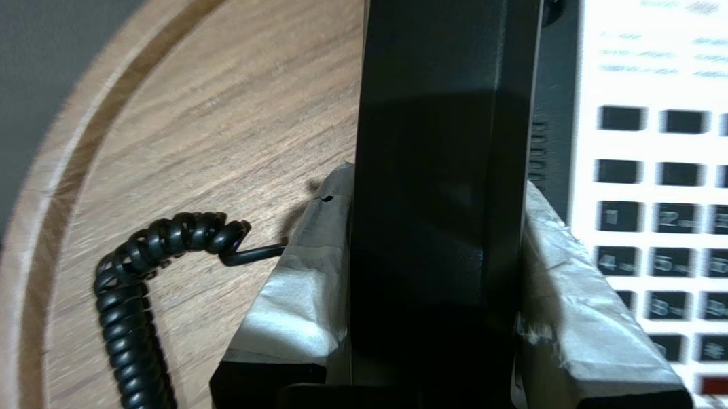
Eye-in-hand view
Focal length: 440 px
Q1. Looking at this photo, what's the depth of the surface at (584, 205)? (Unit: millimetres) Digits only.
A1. 142

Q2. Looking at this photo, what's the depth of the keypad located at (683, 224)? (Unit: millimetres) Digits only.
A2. 145

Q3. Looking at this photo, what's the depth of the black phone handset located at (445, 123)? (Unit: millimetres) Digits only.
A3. 100

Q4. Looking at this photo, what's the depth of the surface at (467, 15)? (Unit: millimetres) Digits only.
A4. 98

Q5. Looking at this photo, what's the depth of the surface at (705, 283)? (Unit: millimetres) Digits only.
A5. 147

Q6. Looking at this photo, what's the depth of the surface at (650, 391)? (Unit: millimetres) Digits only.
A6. 67

